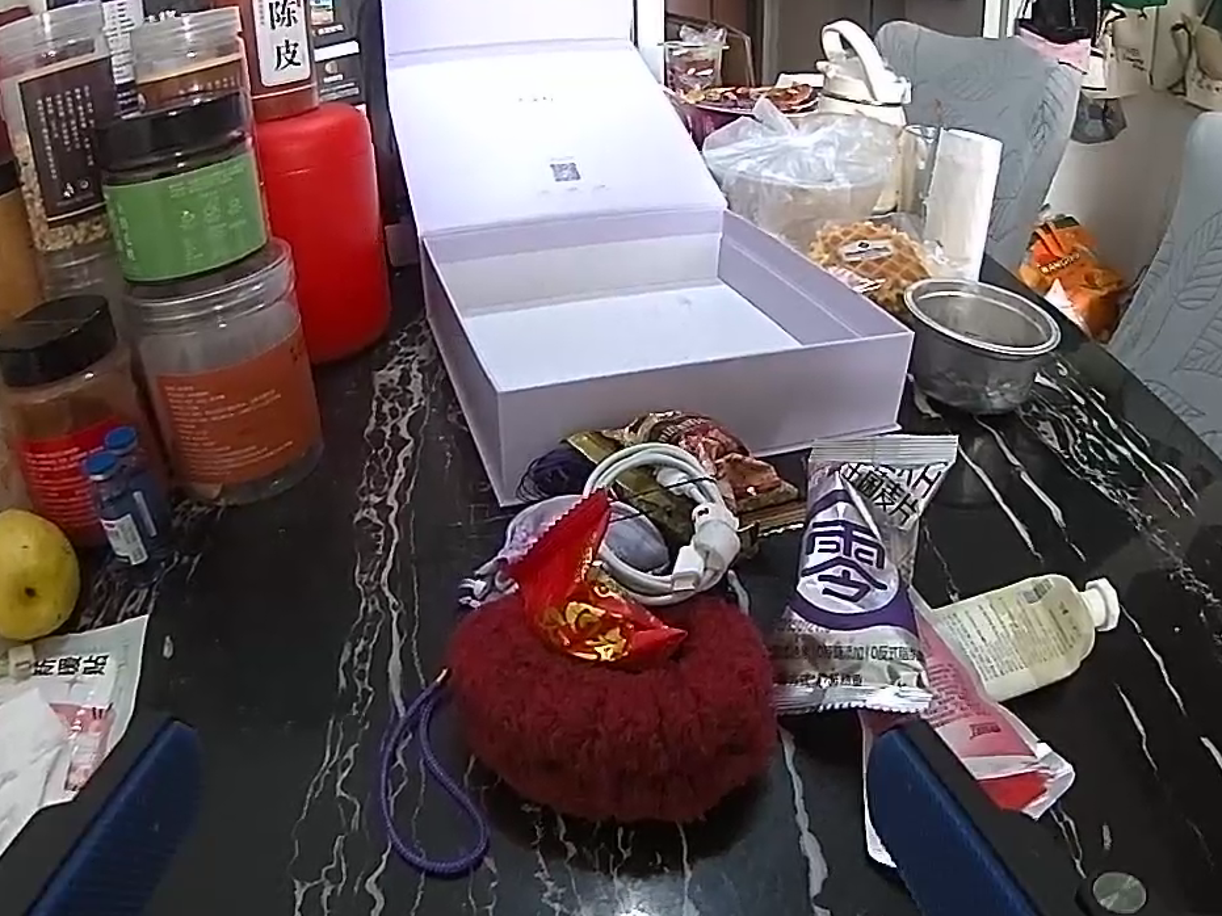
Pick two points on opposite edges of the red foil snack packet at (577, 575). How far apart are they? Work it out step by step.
Real span: about 4.8 cm
Edges: (551, 527), (625, 663)
Span in the image = sqrt((625 - 551)^2 + (663 - 527)^2) = 155 px
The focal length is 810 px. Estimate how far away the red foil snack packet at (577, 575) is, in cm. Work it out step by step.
Depth = focal length * real span / span in the image = 810 * 4.8 / 155 = 25.1 cm
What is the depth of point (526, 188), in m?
0.534
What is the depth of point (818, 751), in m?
0.251
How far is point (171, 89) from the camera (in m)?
0.331
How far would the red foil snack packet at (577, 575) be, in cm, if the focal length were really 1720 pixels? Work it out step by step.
Depth = focal length * real span / span in the image = 1720 * 4.8 / 155 = 53.3 cm
